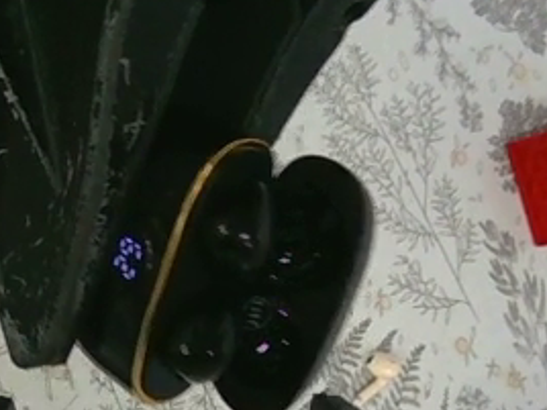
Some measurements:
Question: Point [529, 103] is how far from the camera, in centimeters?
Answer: 55.9 cm.

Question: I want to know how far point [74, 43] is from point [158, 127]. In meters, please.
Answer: 0.020 m.

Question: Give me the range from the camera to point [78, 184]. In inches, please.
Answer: 6.0 in.

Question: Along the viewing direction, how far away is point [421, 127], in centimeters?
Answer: 51.9 cm.

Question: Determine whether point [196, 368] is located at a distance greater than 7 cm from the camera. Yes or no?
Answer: Yes.

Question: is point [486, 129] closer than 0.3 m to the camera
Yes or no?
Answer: No.

